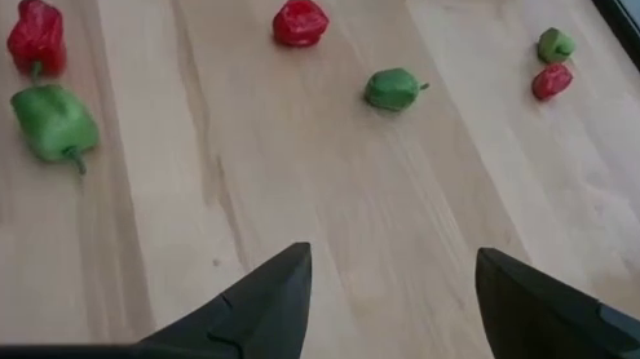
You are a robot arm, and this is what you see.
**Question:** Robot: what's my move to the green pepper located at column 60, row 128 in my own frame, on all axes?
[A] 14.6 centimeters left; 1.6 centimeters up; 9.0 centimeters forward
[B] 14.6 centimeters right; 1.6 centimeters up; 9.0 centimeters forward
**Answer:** [A] 14.6 centimeters left; 1.6 centimeters up; 9.0 centimeters forward

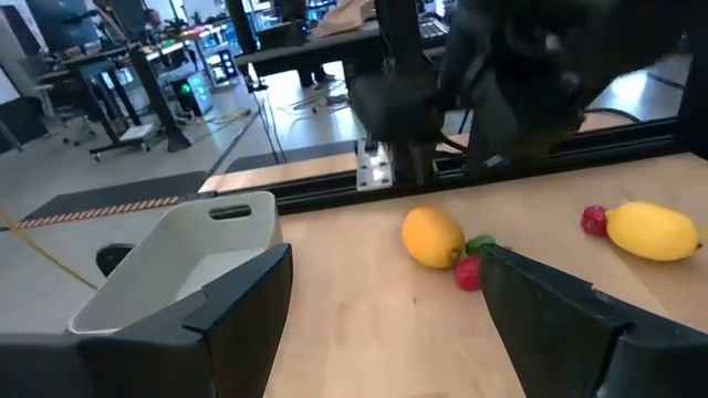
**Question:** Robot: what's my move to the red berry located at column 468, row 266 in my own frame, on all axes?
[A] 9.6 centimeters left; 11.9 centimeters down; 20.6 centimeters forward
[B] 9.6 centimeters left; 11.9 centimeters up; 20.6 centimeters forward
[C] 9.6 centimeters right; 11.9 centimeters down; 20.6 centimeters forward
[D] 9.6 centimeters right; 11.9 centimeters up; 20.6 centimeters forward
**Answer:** [C] 9.6 centimeters right; 11.9 centimeters down; 20.6 centimeters forward

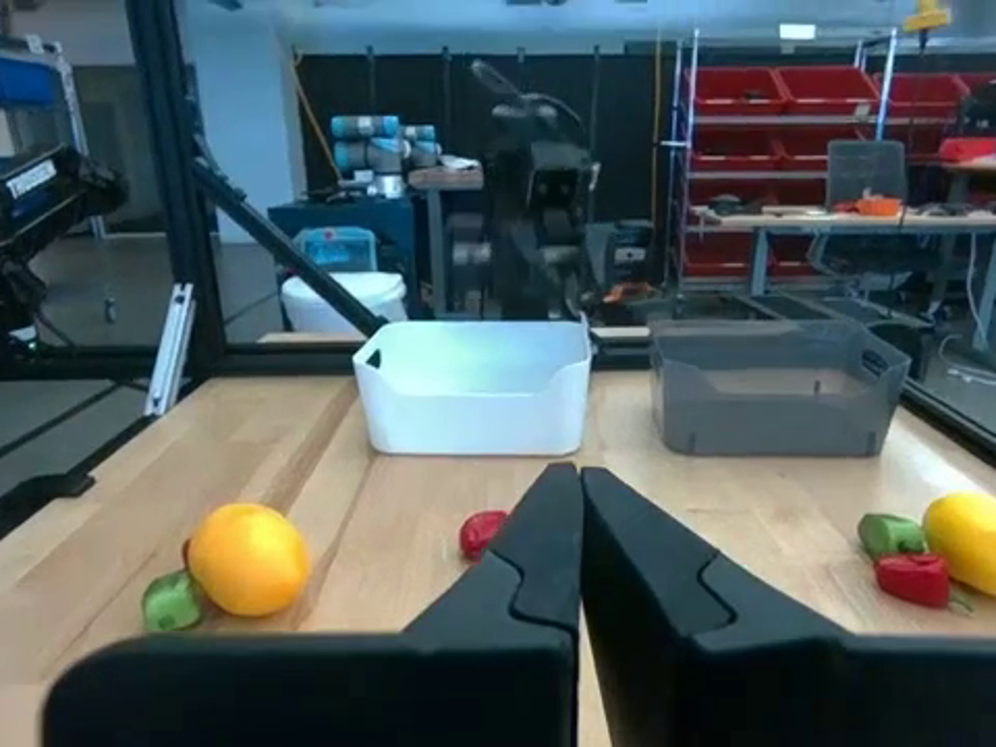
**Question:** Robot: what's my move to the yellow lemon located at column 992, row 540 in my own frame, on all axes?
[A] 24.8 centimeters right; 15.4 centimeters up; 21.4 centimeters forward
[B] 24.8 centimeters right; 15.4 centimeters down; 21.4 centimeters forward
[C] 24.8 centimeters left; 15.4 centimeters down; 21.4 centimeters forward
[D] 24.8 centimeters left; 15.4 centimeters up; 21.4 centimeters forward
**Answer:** [B] 24.8 centimeters right; 15.4 centimeters down; 21.4 centimeters forward

